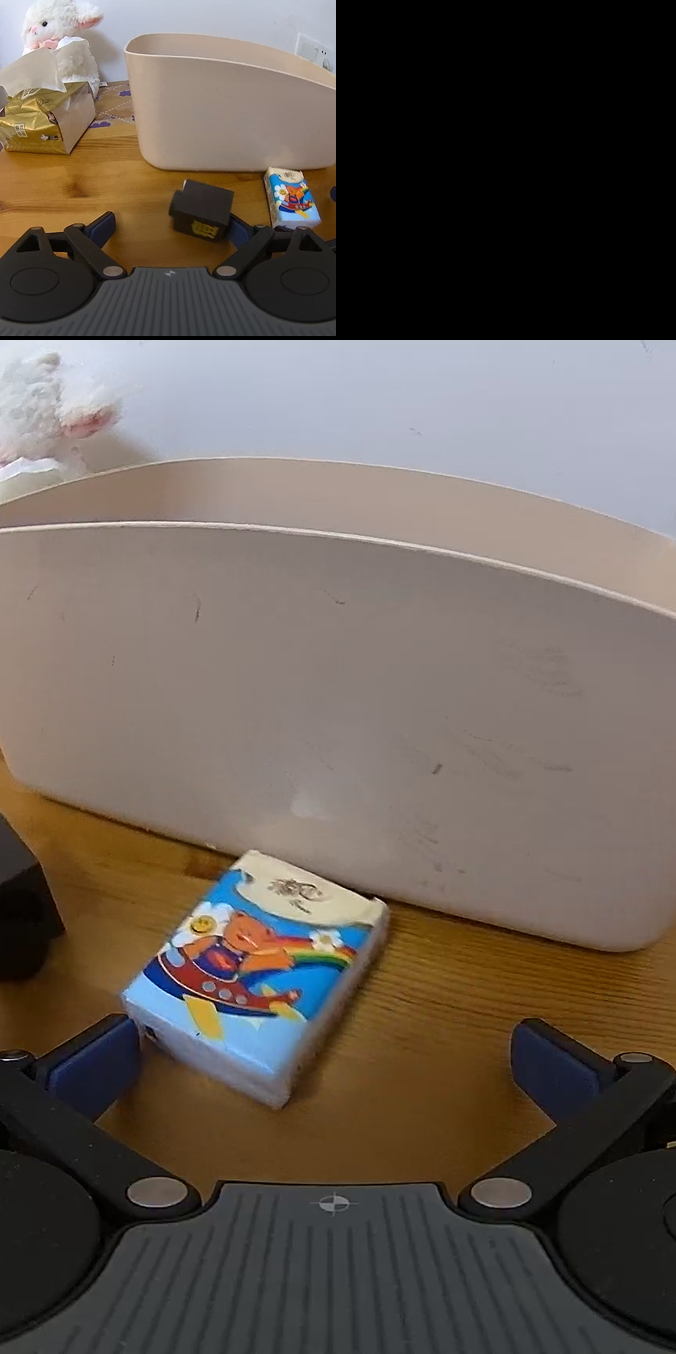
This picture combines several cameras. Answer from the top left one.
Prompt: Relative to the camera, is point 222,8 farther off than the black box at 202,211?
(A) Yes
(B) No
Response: A

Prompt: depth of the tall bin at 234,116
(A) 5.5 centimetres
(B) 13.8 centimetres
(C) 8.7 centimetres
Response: B

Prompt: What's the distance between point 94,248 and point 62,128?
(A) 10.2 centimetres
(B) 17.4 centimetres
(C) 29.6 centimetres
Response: B

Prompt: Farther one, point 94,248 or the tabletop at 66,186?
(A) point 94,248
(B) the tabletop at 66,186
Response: B

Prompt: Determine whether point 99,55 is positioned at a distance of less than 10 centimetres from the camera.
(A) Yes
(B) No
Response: B

